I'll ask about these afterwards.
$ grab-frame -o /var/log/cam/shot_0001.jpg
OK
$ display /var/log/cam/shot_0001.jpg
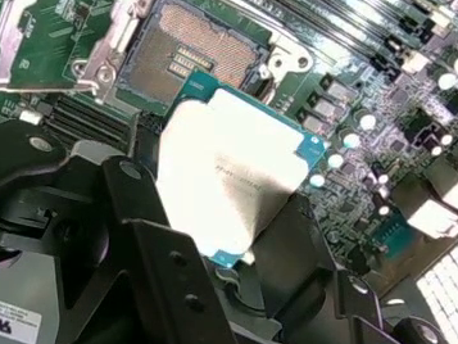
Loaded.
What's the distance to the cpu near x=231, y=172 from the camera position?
About 0.151 m.
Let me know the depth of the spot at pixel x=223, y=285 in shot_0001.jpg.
About 0.295 m.
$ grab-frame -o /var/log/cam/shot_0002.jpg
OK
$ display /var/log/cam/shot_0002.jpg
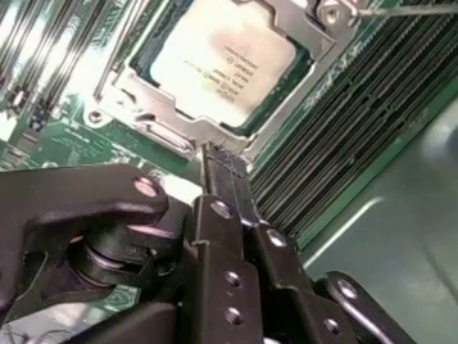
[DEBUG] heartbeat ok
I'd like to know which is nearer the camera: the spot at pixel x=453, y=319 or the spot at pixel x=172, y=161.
The spot at pixel x=453, y=319.
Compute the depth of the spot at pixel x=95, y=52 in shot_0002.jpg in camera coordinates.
About 0.186 m.
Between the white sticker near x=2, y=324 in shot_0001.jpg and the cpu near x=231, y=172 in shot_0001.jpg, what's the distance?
About 0.113 m.
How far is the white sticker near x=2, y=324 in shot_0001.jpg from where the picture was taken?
About 0.187 m.
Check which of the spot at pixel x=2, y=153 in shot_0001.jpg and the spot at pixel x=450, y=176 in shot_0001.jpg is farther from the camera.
The spot at pixel x=450, y=176 in shot_0001.jpg.
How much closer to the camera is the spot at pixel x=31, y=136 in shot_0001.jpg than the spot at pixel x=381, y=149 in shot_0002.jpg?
0.117 m.
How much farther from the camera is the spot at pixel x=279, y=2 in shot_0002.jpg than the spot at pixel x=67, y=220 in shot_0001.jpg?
0.075 m.
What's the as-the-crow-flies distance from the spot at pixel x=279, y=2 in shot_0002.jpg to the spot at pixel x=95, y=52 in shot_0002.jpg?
About 0.067 m.
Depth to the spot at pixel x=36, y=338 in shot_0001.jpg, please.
About 0.191 m.
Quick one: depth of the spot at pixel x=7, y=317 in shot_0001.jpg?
About 0.191 m.
